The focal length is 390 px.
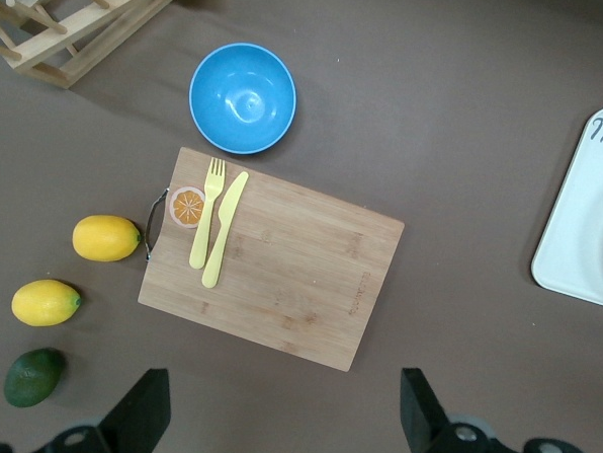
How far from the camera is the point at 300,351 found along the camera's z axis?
577mm

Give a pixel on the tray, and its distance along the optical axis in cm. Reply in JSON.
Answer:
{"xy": [582, 235], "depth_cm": 54.8}

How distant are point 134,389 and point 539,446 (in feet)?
0.40

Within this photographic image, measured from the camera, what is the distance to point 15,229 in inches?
22.98

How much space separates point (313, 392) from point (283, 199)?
301 millimetres

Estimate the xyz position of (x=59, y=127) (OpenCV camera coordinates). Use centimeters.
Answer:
(-34.3, -14.0, 55.9)

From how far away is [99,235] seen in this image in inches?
20.69

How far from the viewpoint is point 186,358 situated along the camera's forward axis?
0.60m

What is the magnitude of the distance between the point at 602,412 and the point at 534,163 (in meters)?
0.40

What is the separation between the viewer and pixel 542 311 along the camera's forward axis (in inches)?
22.37

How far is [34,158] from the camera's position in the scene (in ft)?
1.86

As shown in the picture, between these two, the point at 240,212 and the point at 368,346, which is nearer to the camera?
the point at 240,212

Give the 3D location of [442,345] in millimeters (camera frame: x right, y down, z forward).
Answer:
(212, 178, 582)

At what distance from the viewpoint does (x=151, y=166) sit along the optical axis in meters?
0.56

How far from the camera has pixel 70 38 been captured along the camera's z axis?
46.2 centimetres

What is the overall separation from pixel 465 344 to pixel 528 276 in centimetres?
13.6
